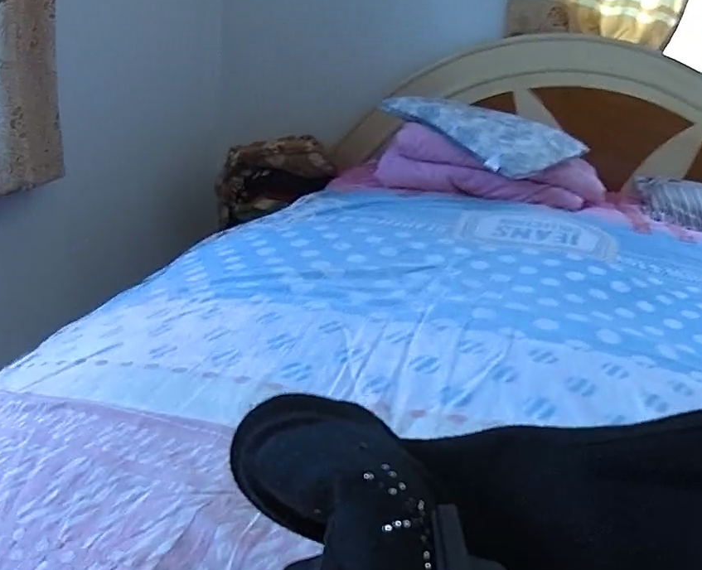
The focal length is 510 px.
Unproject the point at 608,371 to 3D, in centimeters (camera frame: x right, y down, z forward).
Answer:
(24.8, 7.6, 44.1)

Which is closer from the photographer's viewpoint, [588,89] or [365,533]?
[365,533]

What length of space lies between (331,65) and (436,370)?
156.7 cm

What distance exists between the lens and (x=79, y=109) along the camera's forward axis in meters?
1.234

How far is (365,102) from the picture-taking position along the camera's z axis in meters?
1.737

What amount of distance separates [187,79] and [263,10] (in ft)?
1.330

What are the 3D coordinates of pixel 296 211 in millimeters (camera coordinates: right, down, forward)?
(-115, -157, 1067)

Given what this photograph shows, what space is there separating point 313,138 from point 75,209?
31.21 inches

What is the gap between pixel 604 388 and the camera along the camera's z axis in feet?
1.356

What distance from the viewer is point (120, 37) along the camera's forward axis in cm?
131.8

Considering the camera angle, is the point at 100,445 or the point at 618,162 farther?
the point at 618,162

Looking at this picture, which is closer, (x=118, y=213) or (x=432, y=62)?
(x=118, y=213)

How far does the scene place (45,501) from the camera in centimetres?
28.0

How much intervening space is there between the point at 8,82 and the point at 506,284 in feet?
3.621

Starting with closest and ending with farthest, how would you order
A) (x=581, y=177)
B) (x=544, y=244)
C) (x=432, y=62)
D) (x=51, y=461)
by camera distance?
(x=51, y=461)
(x=544, y=244)
(x=581, y=177)
(x=432, y=62)

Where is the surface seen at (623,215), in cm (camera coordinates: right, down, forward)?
(69.3, -20.8, 118.0)

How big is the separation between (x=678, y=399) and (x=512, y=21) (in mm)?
1512

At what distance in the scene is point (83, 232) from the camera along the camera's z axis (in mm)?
1314

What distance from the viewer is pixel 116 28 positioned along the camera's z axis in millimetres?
1295

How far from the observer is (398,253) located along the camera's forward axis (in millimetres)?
784

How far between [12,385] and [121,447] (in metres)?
0.205

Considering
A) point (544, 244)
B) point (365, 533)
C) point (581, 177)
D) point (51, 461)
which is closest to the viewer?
point (365, 533)

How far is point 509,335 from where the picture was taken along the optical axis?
0.511m
